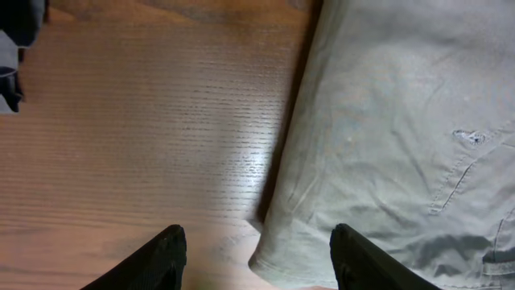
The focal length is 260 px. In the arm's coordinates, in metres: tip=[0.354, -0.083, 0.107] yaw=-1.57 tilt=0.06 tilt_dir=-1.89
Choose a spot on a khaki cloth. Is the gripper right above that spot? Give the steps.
Khaki cloth: at (402, 121)
Going straight down, the gripper lands at: (250, 119)
Error right in the picture ≈ 0.120 m
Error up in the picture ≈ -0.002 m
Picture right, in the arm's axes = (cos(yaw), sin(yaw)) = (cos(-1.57), sin(-1.57)) = (0.001, -1.000)
Picture up, in the arm's axes = (-sin(yaw), cos(yaw)) = (1.000, 0.001)
Move = error right × picture right + error up × picture up = 0.120 × (0.001, -1.000) + (-0.002) × (1.000, 0.001) = (-0.002, -0.120) m
Goal = tip + move = (0.354, -0.083) + (-0.002, -0.120) = (0.352, -0.203) m
Length of the move = √((-0.002)² + (-0.120)²) = 0.120 m
Lined up (within 0.02 m)? 0.120 ≥ 0.02, so no
